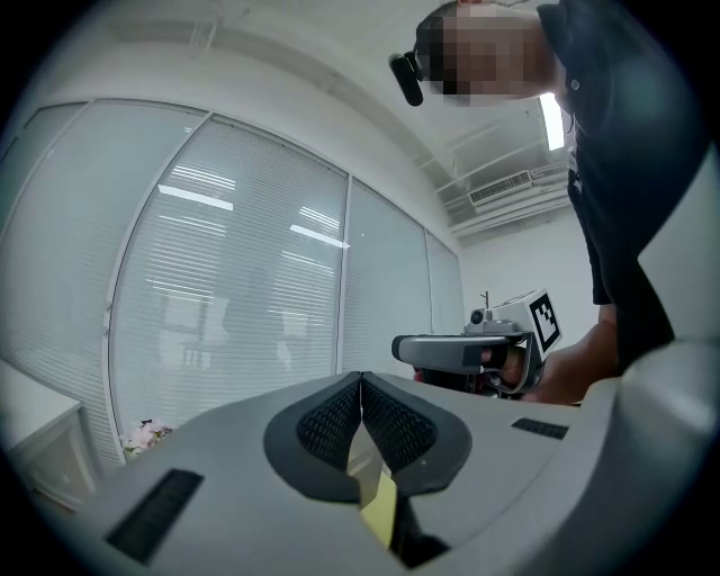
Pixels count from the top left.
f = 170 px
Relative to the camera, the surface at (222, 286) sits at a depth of 0.62 meters.
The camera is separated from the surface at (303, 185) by 0.94 meters.
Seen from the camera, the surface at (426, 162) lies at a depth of 1.97 meters.
